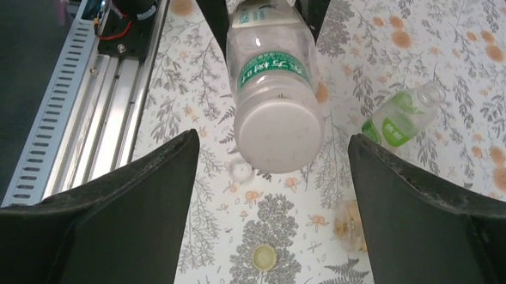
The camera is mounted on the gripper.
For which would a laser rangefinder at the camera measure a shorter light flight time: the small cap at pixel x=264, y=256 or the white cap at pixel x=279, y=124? The white cap.
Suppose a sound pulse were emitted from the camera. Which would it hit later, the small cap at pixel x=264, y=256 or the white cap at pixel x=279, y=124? The small cap.
